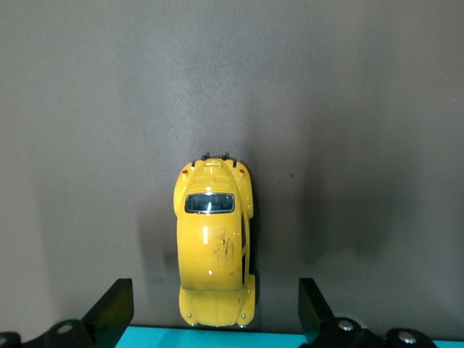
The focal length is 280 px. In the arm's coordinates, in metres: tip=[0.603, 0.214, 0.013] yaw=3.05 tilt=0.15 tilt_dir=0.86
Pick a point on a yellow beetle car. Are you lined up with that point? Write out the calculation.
Yellow beetle car: pixel (213, 195)
Going straight down, the gripper lands at: (216, 283)
Gap right in the image: about 0.000 m
Gap up in the image: about 0.054 m
Image right, in the arm's axes = (cos(yaw), sin(yaw)) = (cos(3.05), sin(3.05)) = (-0.996, 0.091)
Image up, in the arm's axes = (-sin(yaw), cos(yaw)) = (-0.091, -0.996)
Move = gap right * image right + gap up * image up = 0.000 * (-0.996, 0.091) + 0.054 * (-0.091, -0.996) = (-0.005, -0.054) m
New position = tip + move = (0.603, 0.214) + (-0.005, -0.054) = (0.598, 0.160) m
Length of the move = sqrt((-0.005)^2 + (-0.054)^2) = 0.054 m
Lined up (within 0.02 m)? 0.054 >= 0.02, so no
